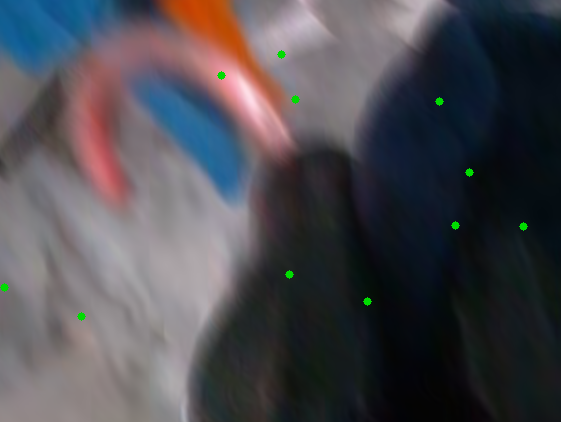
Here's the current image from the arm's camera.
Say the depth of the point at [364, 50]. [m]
1.058m
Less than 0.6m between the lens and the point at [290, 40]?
no
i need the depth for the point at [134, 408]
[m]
0.936m
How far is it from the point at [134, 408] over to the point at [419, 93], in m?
0.918m
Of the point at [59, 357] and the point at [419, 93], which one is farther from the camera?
the point at [59, 357]
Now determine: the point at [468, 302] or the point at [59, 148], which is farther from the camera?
the point at [59, 148]
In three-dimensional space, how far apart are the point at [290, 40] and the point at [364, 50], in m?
0.140m
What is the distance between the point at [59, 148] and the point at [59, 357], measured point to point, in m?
0.383m
